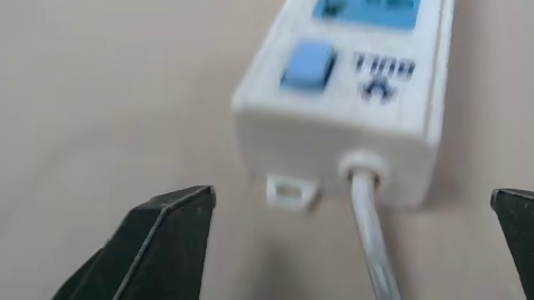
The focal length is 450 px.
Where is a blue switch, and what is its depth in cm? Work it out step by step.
Position in the image: (306, 66)
Edge pixels: (289, 58), (329, 73)
Size in pixels = sqrt((329 - 289)**2 + (73 - 58)**2) = 43 px
Real size ~ 1.2 cm
Depth = focal length * real size / size in pixels = 450 * 1.2 / 43 = 12.6 cm
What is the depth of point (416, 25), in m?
0.145
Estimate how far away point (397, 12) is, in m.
0.149
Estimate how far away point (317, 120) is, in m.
0.118
